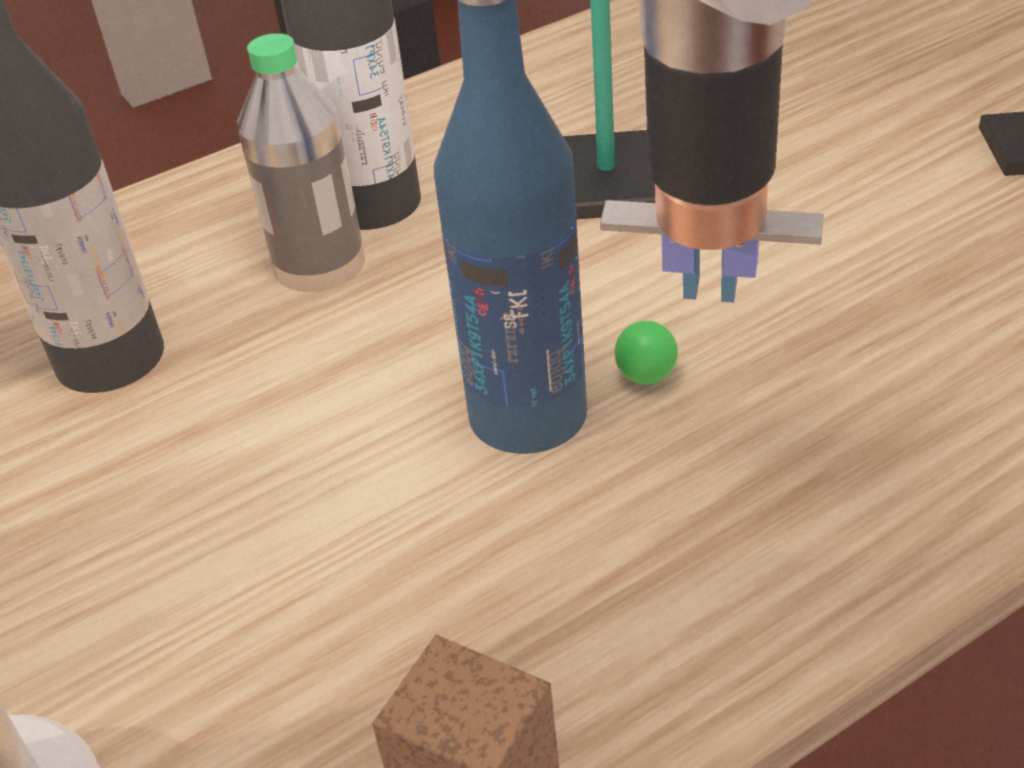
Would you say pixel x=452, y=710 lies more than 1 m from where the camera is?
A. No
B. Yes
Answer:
A.
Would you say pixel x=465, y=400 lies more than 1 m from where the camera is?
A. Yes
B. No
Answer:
B.
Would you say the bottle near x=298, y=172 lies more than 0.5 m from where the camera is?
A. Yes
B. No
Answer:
A.
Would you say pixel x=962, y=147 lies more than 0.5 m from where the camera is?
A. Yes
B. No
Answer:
A.
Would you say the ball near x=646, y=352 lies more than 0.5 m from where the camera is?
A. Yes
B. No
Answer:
A.
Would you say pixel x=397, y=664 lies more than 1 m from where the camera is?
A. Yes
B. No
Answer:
B.
